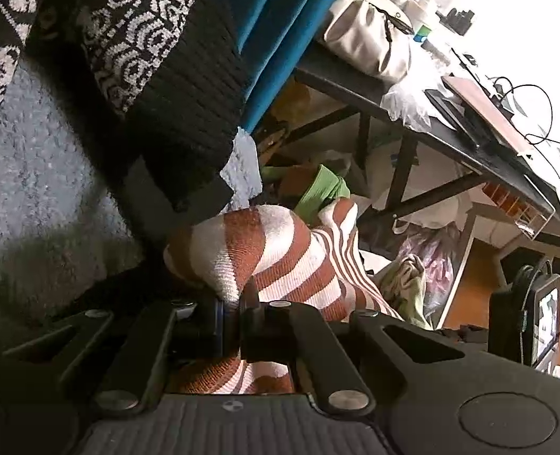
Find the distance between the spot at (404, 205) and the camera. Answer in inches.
I'd say 33.8 in.
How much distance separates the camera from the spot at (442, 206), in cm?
It's about 111.1 cm away.
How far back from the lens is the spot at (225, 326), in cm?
Maybe 10.9 cm.
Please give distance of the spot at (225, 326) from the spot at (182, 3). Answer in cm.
Around 14.7 cm, point to point.
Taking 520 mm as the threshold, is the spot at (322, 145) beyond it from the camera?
yes
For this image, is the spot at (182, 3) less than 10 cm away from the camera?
no
